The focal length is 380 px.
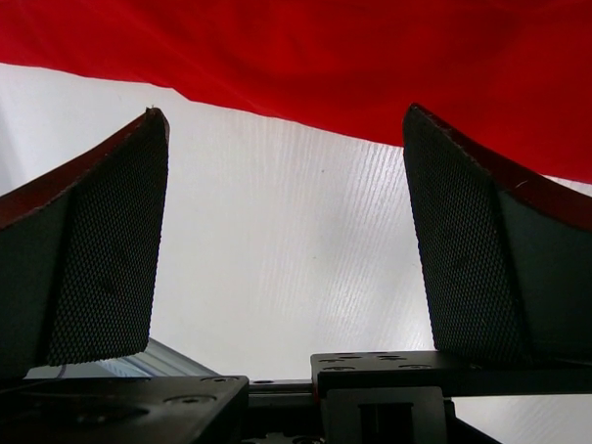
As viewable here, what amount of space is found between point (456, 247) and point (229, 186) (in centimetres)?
22.0

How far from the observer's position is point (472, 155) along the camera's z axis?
0.09 metres

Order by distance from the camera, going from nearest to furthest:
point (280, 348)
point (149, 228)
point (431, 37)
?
point (149, 228) < point (431, 37) < point (280, 348)

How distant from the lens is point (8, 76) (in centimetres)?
40.0

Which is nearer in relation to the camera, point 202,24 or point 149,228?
point 149,228

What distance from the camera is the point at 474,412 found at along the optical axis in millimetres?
236

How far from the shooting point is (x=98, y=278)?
90 mm

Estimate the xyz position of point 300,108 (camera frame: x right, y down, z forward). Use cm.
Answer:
(0.3, -7.5, 25.2)

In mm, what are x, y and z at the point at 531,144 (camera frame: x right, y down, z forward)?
(123, -41, 198)

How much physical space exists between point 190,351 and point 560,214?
1.091ft

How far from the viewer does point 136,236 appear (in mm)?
103

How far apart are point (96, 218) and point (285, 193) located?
0.633ft

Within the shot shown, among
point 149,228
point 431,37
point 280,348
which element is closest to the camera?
point 149,228

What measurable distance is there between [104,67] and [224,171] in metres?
0.16

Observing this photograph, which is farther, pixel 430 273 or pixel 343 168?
pixel 343 168

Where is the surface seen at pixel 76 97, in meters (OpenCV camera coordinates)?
(-0.208, -0.119, 0.361)

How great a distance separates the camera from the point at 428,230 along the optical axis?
114mm

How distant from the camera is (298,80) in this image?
0.834 ft

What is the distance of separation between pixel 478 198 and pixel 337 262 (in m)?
0.18

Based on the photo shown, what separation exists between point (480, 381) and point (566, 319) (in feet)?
0.06

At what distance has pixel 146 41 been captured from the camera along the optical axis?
1.023 ft

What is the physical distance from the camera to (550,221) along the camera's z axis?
0.213ft
